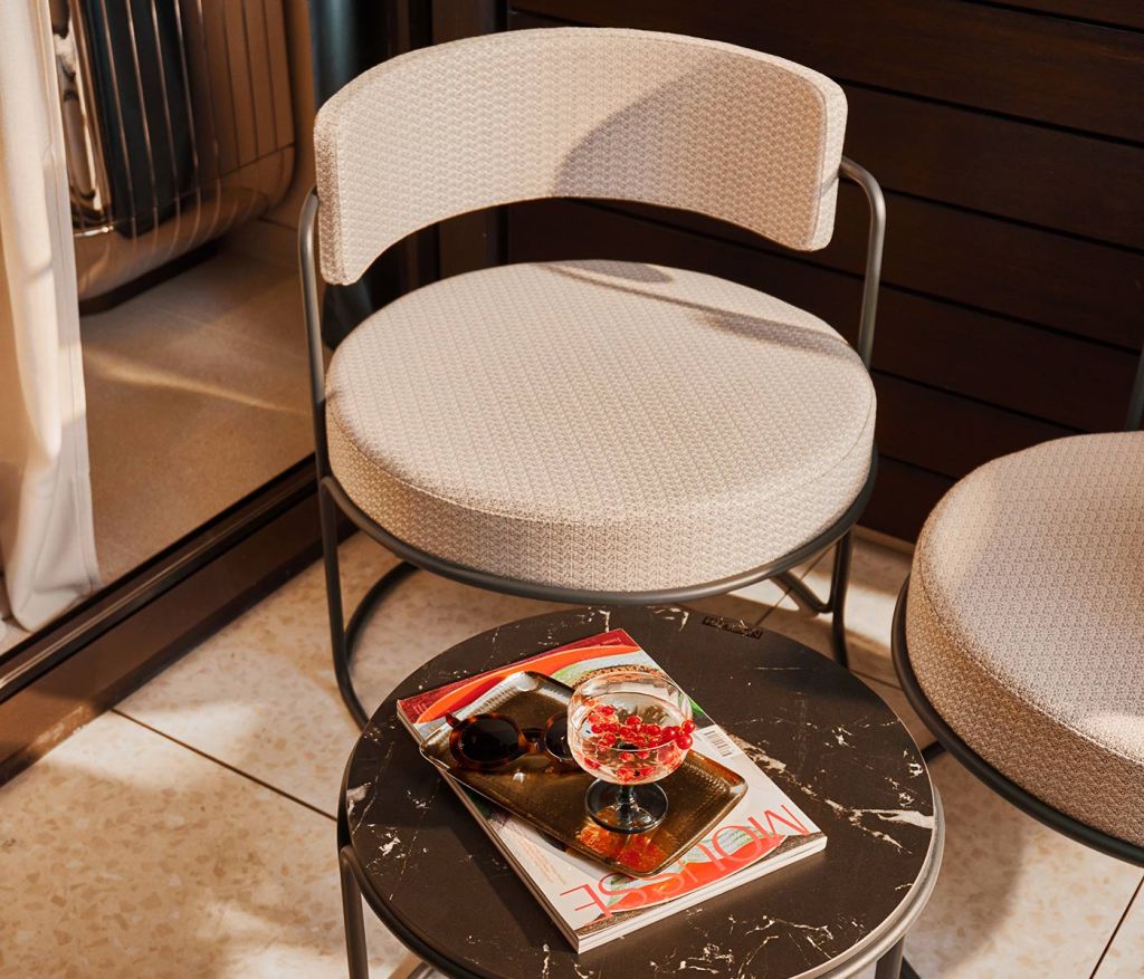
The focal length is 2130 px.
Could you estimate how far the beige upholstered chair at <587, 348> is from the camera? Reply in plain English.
From where the picture was taken, the beige upholstered chair at <587, 348> is about 200 cm away.
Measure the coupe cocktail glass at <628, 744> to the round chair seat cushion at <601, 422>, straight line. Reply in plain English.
The round chair seat cushion at <601, 422> lies at a distance from the coupe cocktail glass at <628, 744> of about 42 cm.
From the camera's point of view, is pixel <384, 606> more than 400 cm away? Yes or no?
No
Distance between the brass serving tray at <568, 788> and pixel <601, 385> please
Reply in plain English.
The 3D distance between the brass serving tray at <568, 788> and pixel <601, 385> comes to 50 cm.
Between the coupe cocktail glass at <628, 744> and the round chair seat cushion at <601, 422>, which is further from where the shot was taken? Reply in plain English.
Between the round chair seat cushion at <601, 422> and the coupe cocktail glass at <628, 744>, the one lying at greater depth is the round chair seat cushion.
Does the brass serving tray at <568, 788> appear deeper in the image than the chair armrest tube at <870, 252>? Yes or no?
No
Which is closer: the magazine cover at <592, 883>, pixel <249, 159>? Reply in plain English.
Of the two, the magazine cover at <592, 883> and pixel <249, 159>, the one nearest the camera is the magazine cover at <592, 883>.
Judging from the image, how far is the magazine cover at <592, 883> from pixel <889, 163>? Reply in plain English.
Measured point to point, the magazine cover at <592, 883> and pixel <889, 163> are 97 cm apart.
